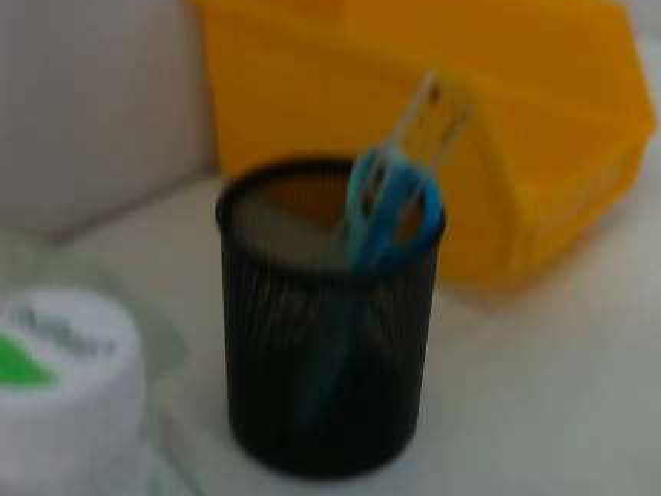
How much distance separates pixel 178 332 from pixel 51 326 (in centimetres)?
19.7

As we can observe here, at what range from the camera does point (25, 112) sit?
1.480 ft

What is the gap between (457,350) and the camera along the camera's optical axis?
431 millimetres

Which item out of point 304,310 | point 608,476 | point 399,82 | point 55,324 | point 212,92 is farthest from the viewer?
point 212,92

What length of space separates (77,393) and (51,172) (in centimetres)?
34.9

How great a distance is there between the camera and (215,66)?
0.512 metres

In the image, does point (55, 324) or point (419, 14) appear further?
point (419, 14)

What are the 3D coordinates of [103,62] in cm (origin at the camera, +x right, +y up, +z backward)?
(-11.3, 9.2, -47.4)

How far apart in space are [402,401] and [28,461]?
22.3 cm

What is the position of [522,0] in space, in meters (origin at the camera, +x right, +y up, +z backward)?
(0.103, 0.132, -0.504)

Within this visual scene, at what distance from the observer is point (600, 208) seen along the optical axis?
48.5cm

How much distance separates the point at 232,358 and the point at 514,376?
0.444 ft

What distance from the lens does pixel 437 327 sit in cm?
44.4

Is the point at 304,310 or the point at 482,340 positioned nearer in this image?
the point at 304,310

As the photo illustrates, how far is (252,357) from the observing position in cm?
34.2

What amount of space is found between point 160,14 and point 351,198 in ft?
0.615

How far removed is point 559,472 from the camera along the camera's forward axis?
0.370m

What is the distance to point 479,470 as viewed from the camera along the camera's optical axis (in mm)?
368

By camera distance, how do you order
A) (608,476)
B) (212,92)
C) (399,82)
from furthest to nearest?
(212,92)
(399,82)
(608,476)

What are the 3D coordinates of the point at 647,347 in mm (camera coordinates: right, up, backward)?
(150, -47, -437)

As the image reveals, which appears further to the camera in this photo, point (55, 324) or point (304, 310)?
point (304, 310)

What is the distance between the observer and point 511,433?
0.386m

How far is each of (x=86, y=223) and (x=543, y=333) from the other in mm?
248
